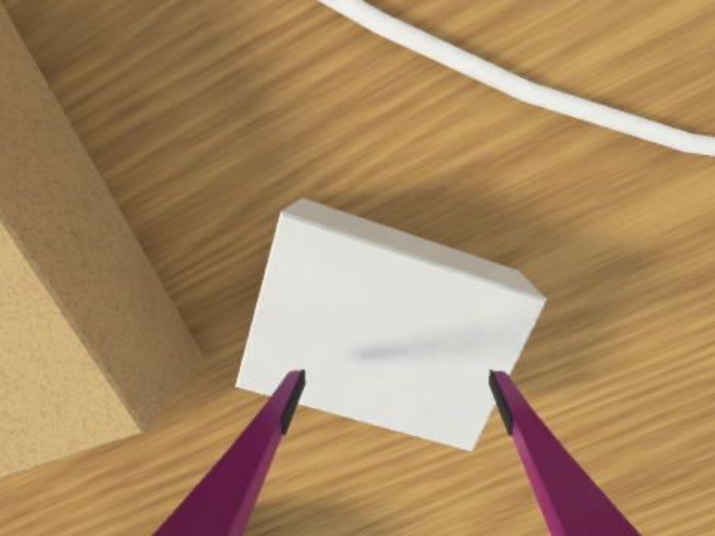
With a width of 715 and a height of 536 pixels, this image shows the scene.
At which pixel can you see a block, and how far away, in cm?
(386, 325), 10.0 cm

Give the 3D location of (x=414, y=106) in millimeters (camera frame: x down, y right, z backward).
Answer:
(-44, 16, -107)

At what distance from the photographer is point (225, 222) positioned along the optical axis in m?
0.122

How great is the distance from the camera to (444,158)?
0.111 meters

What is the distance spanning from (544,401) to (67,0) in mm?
180

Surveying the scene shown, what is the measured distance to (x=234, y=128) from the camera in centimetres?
11.3

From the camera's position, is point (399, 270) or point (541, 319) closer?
point (399, 270)

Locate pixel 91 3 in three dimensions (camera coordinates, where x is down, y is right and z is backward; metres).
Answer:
(-0.067, -0.066, -0.107)

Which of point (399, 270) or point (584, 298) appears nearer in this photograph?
point (399, 270)

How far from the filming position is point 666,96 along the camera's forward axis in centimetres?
10.0

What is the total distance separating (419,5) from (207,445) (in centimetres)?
15.5

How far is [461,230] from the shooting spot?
0.116 m

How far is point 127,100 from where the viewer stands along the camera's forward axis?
0.114m

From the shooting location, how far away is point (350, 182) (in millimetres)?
115

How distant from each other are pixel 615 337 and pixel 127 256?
0.152 m

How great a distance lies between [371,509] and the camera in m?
0.151

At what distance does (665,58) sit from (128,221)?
157 mm
